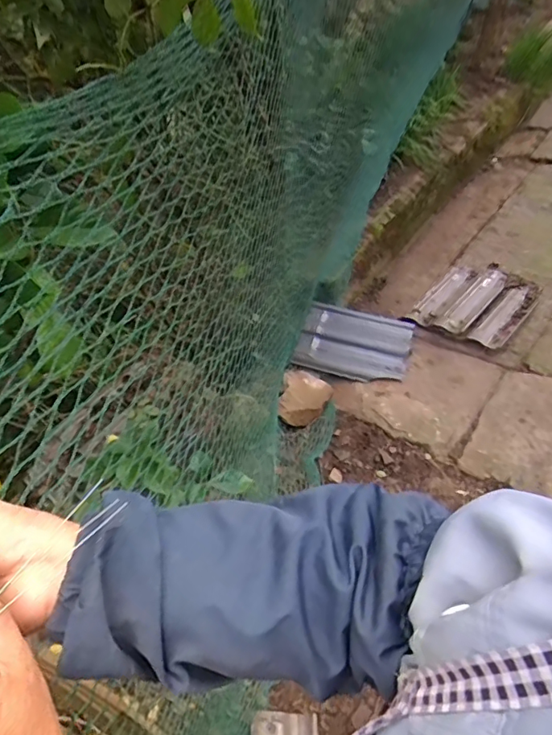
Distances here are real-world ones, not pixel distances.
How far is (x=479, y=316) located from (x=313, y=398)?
0.763 meters

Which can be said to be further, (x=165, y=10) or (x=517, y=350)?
(x=517, y=350)

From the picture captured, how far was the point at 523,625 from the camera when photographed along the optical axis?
20.1 centimetres

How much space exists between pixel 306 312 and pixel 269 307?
23.3 cm

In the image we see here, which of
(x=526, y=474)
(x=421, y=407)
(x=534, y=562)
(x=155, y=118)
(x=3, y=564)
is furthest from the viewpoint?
(x=421, y=407)

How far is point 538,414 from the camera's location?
1663mm

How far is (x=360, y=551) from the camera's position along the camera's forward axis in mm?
304

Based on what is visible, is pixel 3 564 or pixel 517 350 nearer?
pixel 3 564

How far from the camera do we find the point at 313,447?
163.1 centimetres

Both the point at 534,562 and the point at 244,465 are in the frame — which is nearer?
the point at 534,562

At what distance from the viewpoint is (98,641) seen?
0.881 ft

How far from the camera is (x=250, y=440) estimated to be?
1601mm

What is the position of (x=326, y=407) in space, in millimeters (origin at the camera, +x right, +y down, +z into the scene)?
(170, 134, 1714)

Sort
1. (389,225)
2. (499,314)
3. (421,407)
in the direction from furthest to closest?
(389,225)
(499,314)
(421,407)

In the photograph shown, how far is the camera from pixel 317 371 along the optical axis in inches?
73.11

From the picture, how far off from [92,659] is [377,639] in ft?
0.503

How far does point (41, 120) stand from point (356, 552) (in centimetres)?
35.3

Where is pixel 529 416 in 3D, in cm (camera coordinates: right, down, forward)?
(83.1, 16.0, 167.1)

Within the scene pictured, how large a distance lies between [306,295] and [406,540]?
167.0cm

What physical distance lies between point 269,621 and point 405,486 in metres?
1.305

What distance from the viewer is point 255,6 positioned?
80.6 cm

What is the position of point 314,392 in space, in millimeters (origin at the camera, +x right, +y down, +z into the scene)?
(128, 85, 1708)

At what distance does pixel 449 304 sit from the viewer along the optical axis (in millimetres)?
2080
